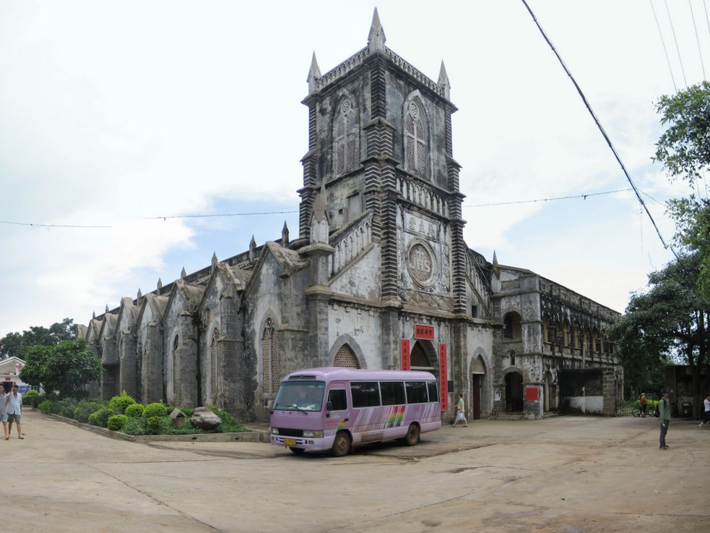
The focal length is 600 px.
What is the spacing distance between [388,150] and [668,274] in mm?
14317

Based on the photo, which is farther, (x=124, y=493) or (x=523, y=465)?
(x=523, y=465)

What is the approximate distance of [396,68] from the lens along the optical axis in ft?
94.8

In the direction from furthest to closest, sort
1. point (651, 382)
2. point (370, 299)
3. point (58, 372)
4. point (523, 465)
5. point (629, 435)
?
point (651, 382), point (58, 372), point (370, 299), point (629, 435), point (523, 465)

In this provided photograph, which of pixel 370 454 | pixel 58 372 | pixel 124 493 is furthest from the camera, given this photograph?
pixel 58 372

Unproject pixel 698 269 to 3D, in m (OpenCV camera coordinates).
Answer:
(14.68, 0.12, 25.48)

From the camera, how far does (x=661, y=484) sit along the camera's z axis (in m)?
10.9

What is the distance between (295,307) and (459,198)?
12.9m

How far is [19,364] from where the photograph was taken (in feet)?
197

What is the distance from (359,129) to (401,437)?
1551 cm

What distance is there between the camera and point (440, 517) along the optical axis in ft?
29.3

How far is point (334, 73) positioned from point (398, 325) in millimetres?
13480

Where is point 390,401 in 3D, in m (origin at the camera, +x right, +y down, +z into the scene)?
(1.07, 4.10, 18.10)

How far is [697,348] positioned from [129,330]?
104 ft

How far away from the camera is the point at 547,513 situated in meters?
8.92

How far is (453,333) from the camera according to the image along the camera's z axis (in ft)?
97.3

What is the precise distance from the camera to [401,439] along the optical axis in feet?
62.9

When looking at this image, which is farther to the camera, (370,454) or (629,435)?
(629,435)

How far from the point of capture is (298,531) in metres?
8.16

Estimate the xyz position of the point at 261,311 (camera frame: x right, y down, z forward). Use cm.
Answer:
(-389, 185, 2469)

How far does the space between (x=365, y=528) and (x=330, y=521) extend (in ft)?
2.29

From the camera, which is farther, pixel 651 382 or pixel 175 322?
pixel 651 382

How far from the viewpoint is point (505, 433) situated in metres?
23.1
